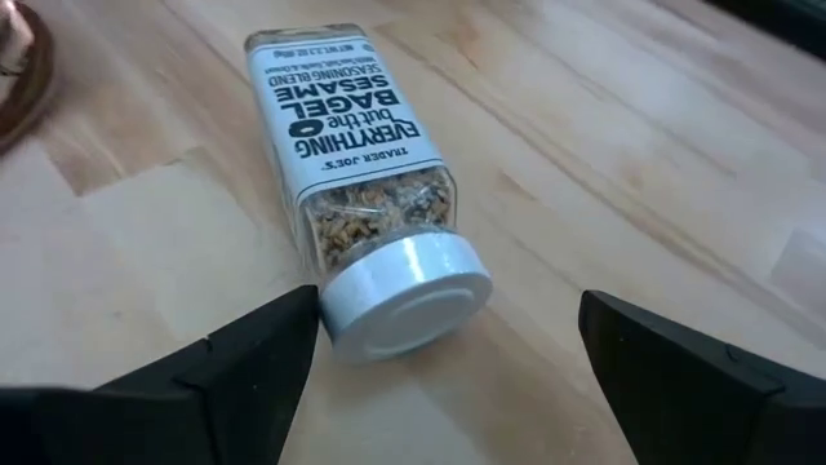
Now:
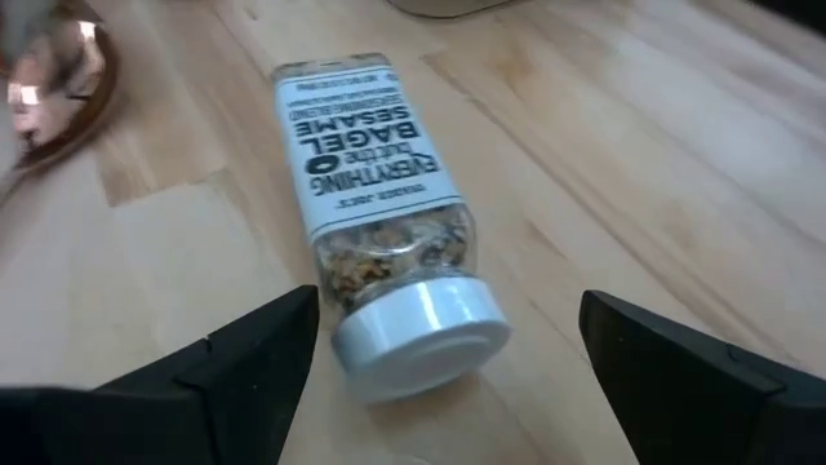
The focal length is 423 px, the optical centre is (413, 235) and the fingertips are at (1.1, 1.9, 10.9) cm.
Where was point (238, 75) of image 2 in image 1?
[189, 52]
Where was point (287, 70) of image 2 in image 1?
[260, 37]
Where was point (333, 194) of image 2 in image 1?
[318, 156]
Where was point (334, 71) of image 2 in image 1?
[310, 40]
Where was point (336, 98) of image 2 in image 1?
[314, 66]
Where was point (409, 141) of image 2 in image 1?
[390, 108]
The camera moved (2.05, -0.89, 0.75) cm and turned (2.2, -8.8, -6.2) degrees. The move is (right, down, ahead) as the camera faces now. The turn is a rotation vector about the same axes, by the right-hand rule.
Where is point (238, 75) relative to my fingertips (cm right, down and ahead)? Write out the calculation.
In image 1: (189, 52)
Lens distortion: small
Corrected for the turn = (189, 52) rotated by (-2.2, 8.8, 6.2) degrees = (287, 64)
Parallax in x = 287 − 238 = 49 px
Pixels from centre = 287 − 413 = -126 px
Depth = (focal length × move right − pixels from centre × move ahead) ÷ parallax = (423 × 2.05 − (-126) × 0.75) ÷ 49 = (867.15 − (-94.5)) ÷ 49 = 961.65 ÷ 49 = 19.6 cm
Right of the camera = (x − centre x) × depth ÷ focal length = (238 − 413) × 19.6 ÷ 423 = -8.1 cm
Down from the camera = (y − centre y) × depth ÷ focal length = (75 − 235) × 19.6 ÷ 423 = -7.4 cm
Offset = (right, down, depth) − fingertips = (-8.1, -7.4, 19.6) − (1.1, 1.9, 10.9) = (-9.2, -9.3, 8.7) cm
Would the fingertips close on that exact spot? no
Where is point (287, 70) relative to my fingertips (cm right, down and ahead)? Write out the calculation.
In image 1: (260, 37)
Lens distortion: small
Corrected for the turn = (260, 37) rotated by (-2.2, 8.8, 6.2) degrees = (352, 52)
Parallax in x = 352 − 287 = 65 px
Pixels from centre = 352 − 413 = -61 px
Depth = (focal length × move right − pixels from centre × move ahead) ÷ parallax = (423 × 2.05 − (-61) × 0.75) ÷ 65 = (867.15 − (-45.75)) ÷ 65 = 912.9 ÷ 65 = 14.0 cm
Right of the camera = (x − centre x) × depth ÷ focal length = (287 − 413) × 14.0 ÷ 423 = -4.2 cm
Down from the camera = (y − centre y) × depth ÷ focal length = (70 − 235) × 14.0 ÷ 423 = -5.5 cm
Offset = (right, down, depth) − fingertips = (-4.2, -5.5, 14.0) − (1.1, 1.9, 10.9) = (-5.3, -7.4, 3.1) cm
Would the fingertips close on that exact spot? no
